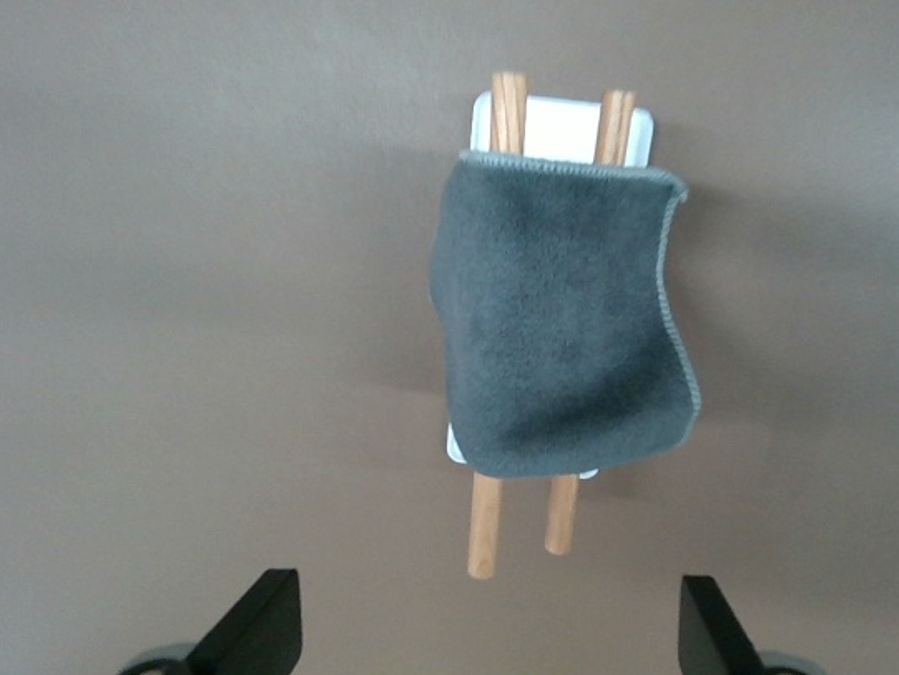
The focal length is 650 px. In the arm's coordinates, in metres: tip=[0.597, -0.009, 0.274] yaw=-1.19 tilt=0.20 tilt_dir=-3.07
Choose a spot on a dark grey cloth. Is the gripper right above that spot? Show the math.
Dark grey cloth: at (569, 373)
Going straight down, the gripper lands at: (527, 411)
Error right in the picture ≈ 0.020 m
Error up in the picture ≈ 0.015 m
Picture right, in the arm's axes = (cos(yaw), sin(yaw)) = (cos(-1.19), sin(-1.19)) = (0.372, -0.928)
Picture up, in the arm's axes = (-sin(yaw), cos(yaw)) = (0.928, 0.372)
Move = error right · picture right + error up · picture up = 0.020 · (0.372, -0.928) + 0.015 · (0.928, 0.372) = (0.021, -0.013) m
New position = tip + move = (0.597, -0.009) + (0.021, -0.013) = (0.618, -0.022) m
Distance to move = √(0.021² + (-0.013)²) = 0.025 m
Lined up (within 0.02 m)? 0.025 ≥ 0.02, so no
